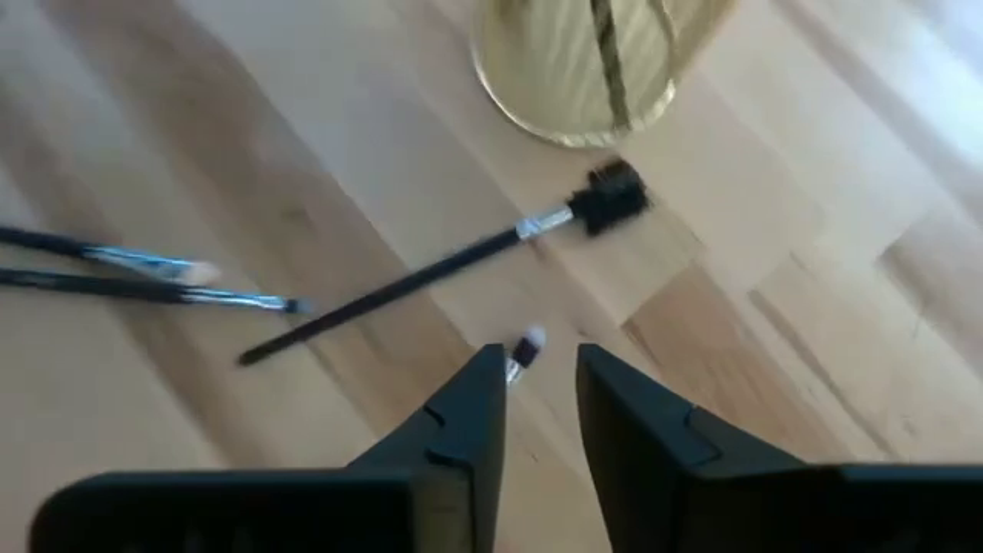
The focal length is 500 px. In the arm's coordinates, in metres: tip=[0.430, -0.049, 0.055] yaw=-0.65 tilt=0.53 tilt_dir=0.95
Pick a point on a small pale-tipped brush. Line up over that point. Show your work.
Small pale-tipped brush: at (524, 349)
Spot straight below the gripper: (537, 362)
Offset right in the picture ≈ -0.004 m
Offset up in the picture ≈ 0.004 m
Picture right, in the arm's axes = (cos(yaw), sin(yaw)) = (cos(-0.65), sin(-0.65)) = (0.796, -0.605)
Picture up, in the arm's axes = (-sin(yaw), cos(yaw)) = (0.605, 0.796)
Move = offset right × picture right + offset up × picture up = -0.004 × (0.796, -0.605) + 0.004 × (0.605, 0.796) = (-0.001, 0.006) m
Goal = tip + move = (0.430, -0.049) + (-0.001, 0.006) = (0.429, -0.043) m
Distance to move = √((-0.001)² + 0.006²) = 0.006 m
Lined up already (within 0.02 m)? 0.006 < 0.02, so yes
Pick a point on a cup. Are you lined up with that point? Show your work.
Cup: at (592, 69)
Spot straight below the gripper: (537, 362)
Offset right in the picture ≈ 0.020 m
Offset up in the picture ≈ 0.103 m
Picture right, in the arm's axes = (cos(yaw), sin(yaw)) = (cos(-0.65), sin(-0.65)) = (0.796, -0.605)
Picture up, in the arm's axes = (-sin(yaw), cos(yaw)) = (0.605, 0.796)
Move = offset right × picture right + offset up × picture up = 0.020 × (0.796, -0.605) + 0.103 × (0.605, 0.796) = (0.078, 0.070) m
Goal = tip + move = (0.430, -0.049) + (0.078, 0.070) = (0.508, 0.021) m
Distance to move = √(0.078² + 0.070²) = 0.105 m
Lined up (within 0.02 m)? 0.105 ≥ 0.02, so no
